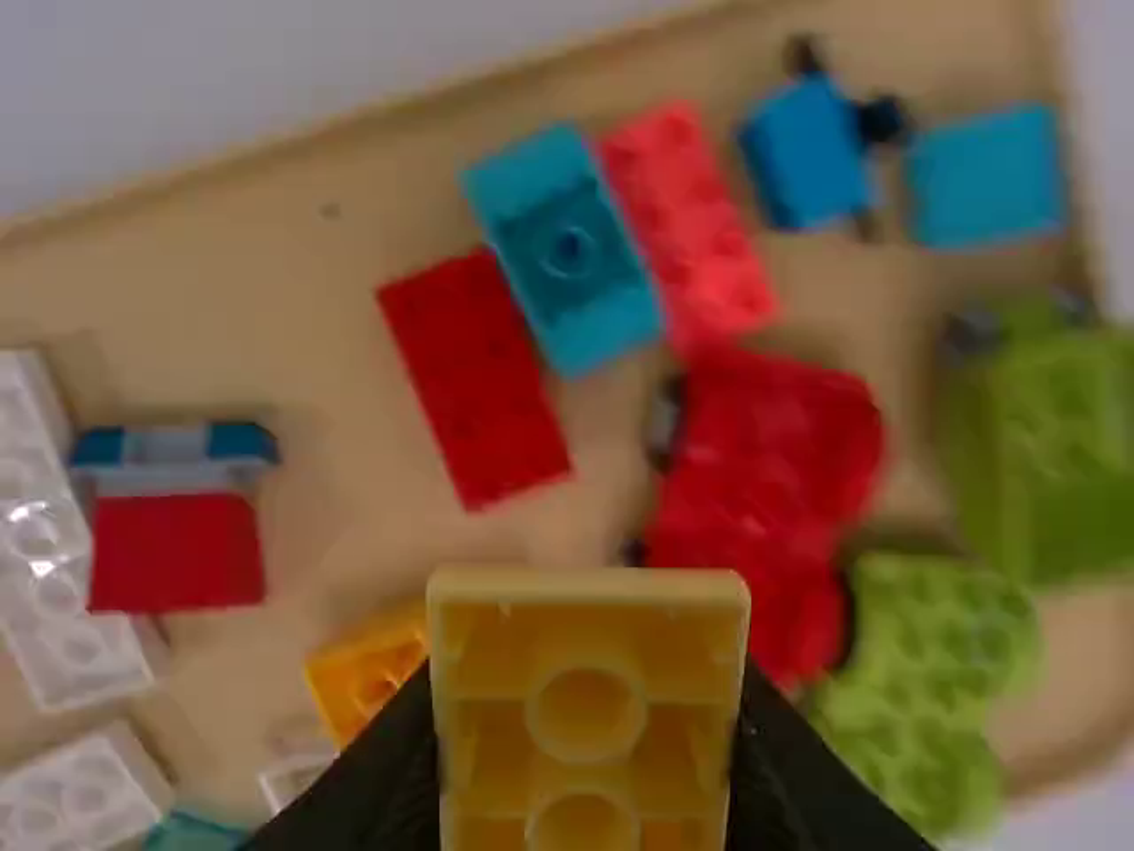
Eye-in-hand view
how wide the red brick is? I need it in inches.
1.3 inches
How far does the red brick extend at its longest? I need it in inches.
2.5 inches
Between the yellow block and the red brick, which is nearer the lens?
the yellow block
